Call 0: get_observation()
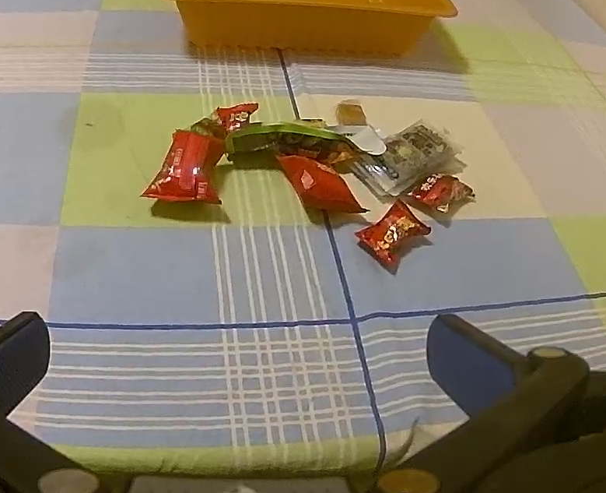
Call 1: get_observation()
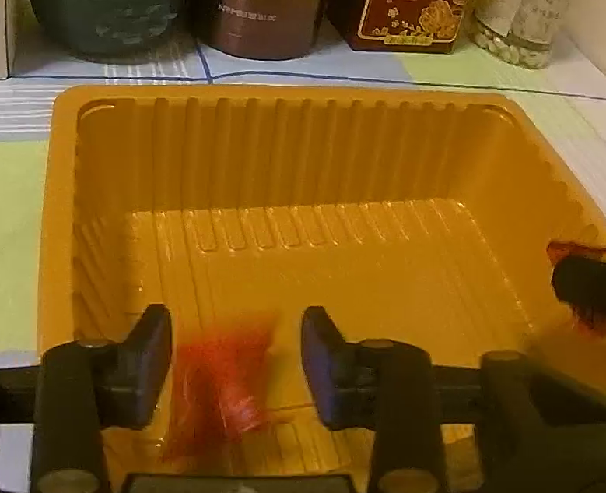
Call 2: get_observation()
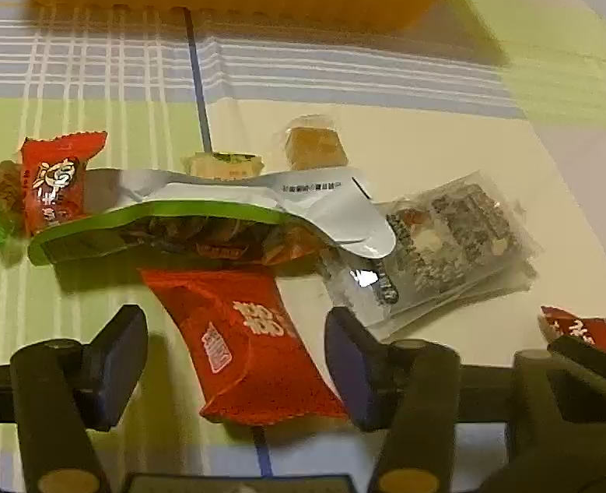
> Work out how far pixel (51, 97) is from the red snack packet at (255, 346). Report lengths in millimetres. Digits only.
149
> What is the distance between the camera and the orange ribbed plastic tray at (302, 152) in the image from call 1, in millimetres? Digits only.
313
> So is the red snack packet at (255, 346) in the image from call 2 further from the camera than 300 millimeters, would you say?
No.
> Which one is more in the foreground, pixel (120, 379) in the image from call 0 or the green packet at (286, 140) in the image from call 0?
pixel (120, 379) in the image from call 0
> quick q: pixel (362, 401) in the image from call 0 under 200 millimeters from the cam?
No.
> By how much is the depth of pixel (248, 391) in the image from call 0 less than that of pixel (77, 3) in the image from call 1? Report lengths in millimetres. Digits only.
47
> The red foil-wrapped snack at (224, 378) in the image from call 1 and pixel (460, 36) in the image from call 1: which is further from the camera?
pixel (460, 36) in the image from call 1
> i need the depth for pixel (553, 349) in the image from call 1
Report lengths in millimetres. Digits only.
295
